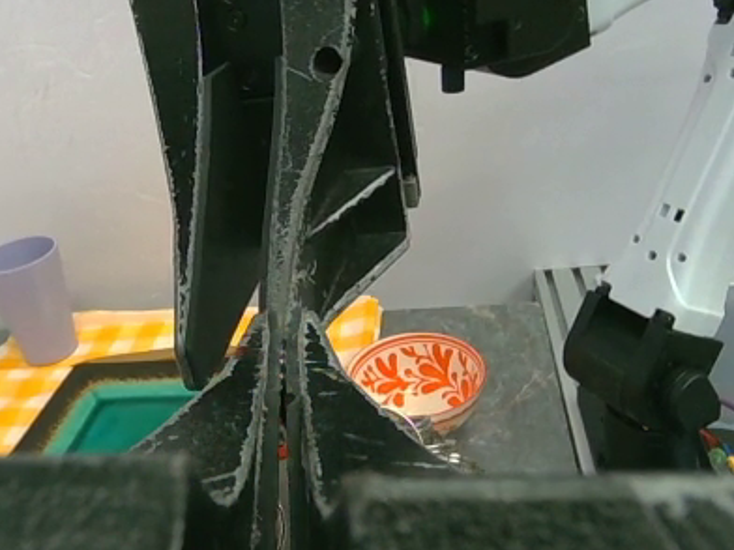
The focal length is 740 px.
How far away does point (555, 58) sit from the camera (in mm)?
315

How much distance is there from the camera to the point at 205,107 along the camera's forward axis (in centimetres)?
18.8

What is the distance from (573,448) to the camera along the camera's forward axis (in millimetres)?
607

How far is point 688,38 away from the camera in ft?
2.32

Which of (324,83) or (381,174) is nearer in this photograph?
(324,83)

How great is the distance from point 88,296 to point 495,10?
748 millimetres

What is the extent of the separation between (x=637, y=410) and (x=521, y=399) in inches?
7.09

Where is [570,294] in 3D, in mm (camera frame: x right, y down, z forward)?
(212, 20, 797)

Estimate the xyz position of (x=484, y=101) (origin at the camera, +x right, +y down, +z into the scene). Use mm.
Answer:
(116, -174, 743)

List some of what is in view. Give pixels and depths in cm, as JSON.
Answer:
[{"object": "green inset", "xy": [126, 414], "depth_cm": 68.1}]

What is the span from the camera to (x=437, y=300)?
0.86 metres

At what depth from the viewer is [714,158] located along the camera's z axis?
45.3cm

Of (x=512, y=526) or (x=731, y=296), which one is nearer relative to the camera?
(x=512, y=526)

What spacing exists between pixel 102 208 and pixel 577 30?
66.2cm

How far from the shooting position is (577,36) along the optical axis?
0.32 meters

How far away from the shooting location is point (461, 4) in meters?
0.28

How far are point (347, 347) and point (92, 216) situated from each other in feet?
1.15

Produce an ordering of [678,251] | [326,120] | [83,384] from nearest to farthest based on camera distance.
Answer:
[326,120] → [678,251] → [83,384]
